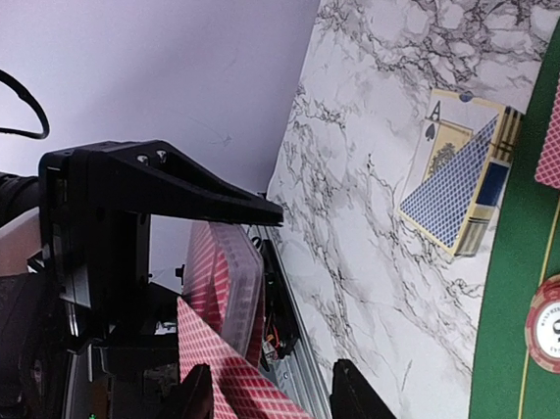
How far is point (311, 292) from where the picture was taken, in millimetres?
394 mm
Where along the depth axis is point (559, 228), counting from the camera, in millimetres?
127 mm
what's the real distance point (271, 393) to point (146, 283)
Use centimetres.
14.1 cm
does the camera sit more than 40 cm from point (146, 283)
no
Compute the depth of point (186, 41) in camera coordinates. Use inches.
18.3 in
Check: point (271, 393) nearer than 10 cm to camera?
yes
